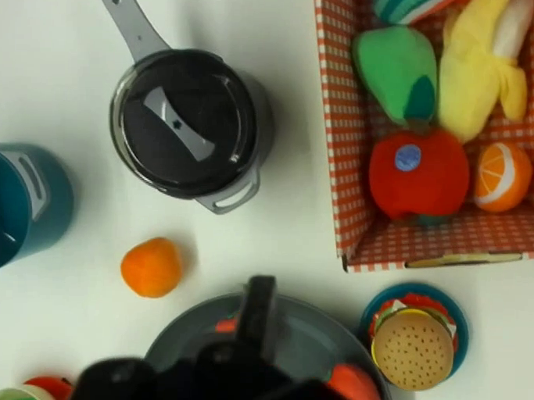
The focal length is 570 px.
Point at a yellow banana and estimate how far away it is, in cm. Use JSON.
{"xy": [472, 63], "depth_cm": 43.2}
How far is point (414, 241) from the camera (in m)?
0.459
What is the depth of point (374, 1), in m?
0.447
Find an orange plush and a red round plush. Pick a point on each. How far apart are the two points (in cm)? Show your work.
Orange plush: at (152, 268), depth ≈ 52.4 cm
Red round plush: at (419, 174), depth ≈ 43.9 cm
Offset across the image ≈ 24.2 cm
Depth offset = 52.4 − 43.9 = 8.5 cm
Total distance = √(offset across the image² + depth offset²) = √(24.2² + 8.5²) = 25.6 cm
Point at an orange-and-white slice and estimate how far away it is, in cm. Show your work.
Position in the image: (503, 176)
Edge pixels: (499, 212), (507, 141)
Span in the image = √((507 − 499)² + (212 − 141)²) = 71 px
True span ≈ 5.8 cm
Distance from the camera = focal length × true span ÷ span in the image = 570 × 5.8 ÷ 71 = 46.6 cm
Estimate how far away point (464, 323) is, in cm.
53.4
